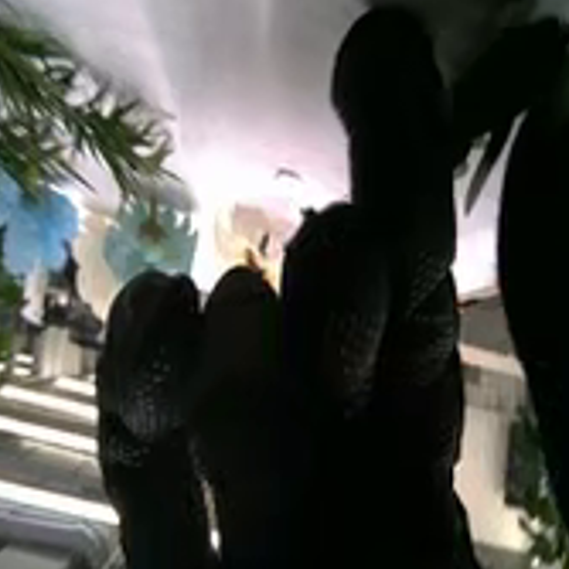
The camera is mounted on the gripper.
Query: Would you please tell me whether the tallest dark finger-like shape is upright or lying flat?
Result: It is upright.
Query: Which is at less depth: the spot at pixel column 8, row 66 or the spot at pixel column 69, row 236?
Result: the spot at pixel column 8, row 66
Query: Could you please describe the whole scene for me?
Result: Several dark, finger-like shapes stand in silhouette in front of a bright, pale background. Large blue, teal and cream flowers can be seen behind them, with green foliage at the upper left and lower right. Light and dark stripes run across the lower left.
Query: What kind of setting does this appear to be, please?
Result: It appears to be a brightly lit indoor space decorated with large flowers and greenery.
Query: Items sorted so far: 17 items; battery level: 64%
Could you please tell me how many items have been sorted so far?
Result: 17 items
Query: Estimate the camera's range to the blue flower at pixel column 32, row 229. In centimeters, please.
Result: 20.6 cm
